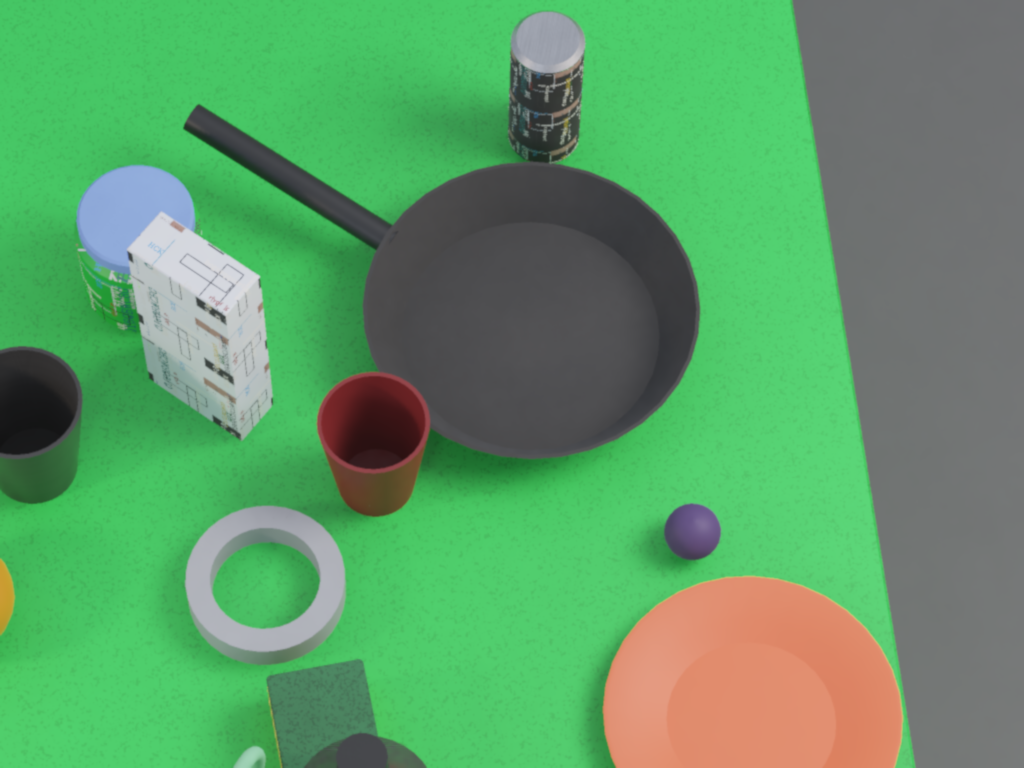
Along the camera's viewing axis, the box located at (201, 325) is 2.27 meters out.
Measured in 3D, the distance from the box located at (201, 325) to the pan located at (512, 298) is 0.27 meters.
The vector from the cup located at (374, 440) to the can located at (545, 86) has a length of 0.28 meters.
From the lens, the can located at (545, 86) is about 2.40 meters away.
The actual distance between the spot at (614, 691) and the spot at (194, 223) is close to 0.44 meters.
